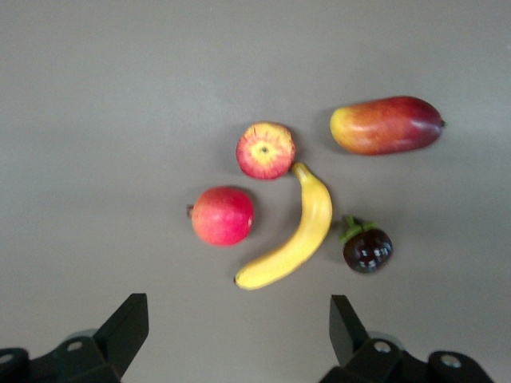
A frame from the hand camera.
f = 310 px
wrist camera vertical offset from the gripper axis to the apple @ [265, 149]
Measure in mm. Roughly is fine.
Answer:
97 mm up.
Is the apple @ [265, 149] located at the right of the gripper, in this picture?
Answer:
Yes.
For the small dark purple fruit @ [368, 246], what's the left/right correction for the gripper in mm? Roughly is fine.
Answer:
143 mm to the right.
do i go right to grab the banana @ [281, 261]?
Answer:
Yes.
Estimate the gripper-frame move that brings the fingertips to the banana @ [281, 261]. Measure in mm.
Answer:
40 mm to the right / 46 mm down / 239 mm forward.
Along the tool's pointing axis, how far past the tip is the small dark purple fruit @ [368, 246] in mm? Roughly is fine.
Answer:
206 mm.
